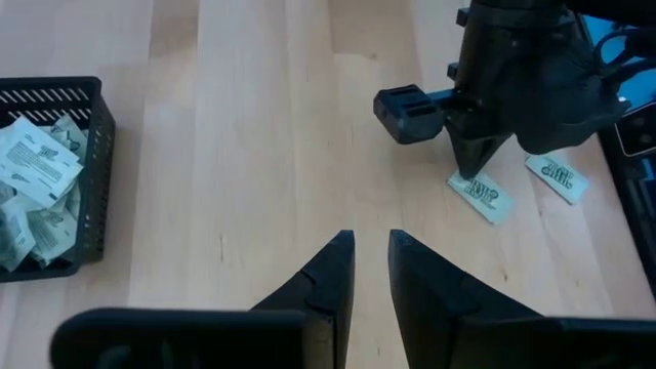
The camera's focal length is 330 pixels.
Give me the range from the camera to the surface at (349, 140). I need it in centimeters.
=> Around 32.4 centimeters
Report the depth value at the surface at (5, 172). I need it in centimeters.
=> Around 24.2 centimeters
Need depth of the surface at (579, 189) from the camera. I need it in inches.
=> Around 13.1 inches
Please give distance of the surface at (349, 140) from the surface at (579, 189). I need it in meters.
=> Around 0.238 meters
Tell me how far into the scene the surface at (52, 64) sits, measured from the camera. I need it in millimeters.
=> Around 319 millimeters
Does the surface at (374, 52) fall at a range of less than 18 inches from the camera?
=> Yes
